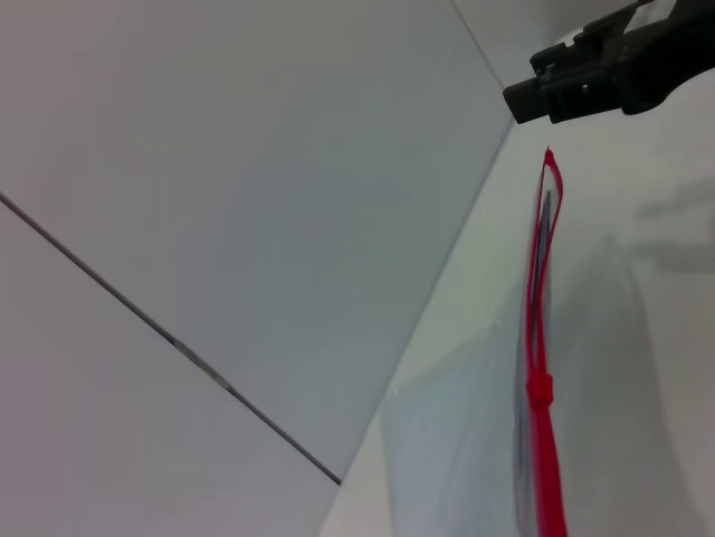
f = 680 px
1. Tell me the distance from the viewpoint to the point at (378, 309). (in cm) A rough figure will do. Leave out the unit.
51
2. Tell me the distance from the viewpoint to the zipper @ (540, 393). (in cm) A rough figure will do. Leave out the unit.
41
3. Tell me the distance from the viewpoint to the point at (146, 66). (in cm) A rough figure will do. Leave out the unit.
39
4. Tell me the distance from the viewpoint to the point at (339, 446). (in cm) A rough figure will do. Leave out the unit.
48
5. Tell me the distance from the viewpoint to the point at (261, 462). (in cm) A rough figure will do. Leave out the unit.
43
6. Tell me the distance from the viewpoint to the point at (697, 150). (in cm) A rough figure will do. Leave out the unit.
48
